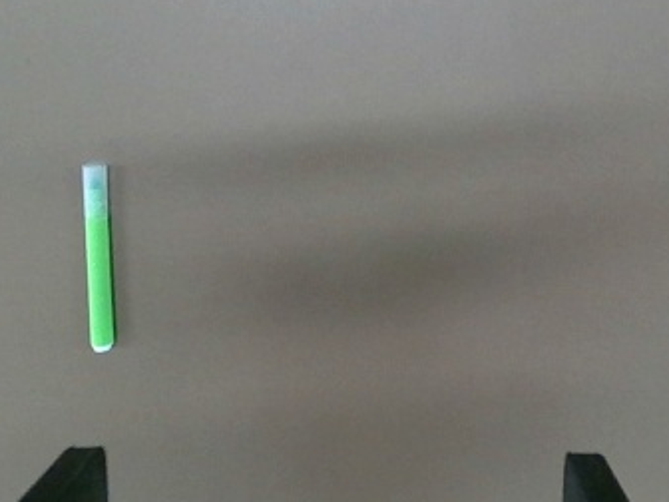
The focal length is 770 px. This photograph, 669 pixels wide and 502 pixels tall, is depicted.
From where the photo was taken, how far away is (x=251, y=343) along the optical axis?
21.90 inches

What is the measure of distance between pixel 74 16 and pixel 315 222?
0.665 feet

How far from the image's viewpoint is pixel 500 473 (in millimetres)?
573

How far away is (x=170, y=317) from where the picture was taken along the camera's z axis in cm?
55.3

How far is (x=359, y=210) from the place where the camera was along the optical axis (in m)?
0.522

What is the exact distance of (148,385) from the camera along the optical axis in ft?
1.868

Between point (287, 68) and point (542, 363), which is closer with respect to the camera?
point (287, 68)

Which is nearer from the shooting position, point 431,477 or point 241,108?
point 241,108

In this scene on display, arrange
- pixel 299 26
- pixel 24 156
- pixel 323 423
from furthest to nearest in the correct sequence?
pixel 323 423 → pixel 24 156 → pixel 299 26

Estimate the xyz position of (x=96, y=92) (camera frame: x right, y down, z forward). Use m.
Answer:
(-0.154, -0.103, 0.502)

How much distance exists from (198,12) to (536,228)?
0.263m

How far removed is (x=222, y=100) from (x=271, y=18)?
2.45 inches

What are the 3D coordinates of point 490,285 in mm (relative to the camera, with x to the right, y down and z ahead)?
(109, 24, 534)

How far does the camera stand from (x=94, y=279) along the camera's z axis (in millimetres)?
538

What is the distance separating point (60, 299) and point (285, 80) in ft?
0.724

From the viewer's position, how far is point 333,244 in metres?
0.531

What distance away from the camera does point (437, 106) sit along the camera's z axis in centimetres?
49.4

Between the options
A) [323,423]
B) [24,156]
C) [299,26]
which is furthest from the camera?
[323,423]

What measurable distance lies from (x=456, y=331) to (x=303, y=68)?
21.1 centimetres

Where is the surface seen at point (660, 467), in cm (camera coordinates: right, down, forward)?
(23.9, 15.8, 56.5)

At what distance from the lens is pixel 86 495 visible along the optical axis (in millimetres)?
149

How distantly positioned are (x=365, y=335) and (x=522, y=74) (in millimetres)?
209

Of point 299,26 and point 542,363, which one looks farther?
point 542,363
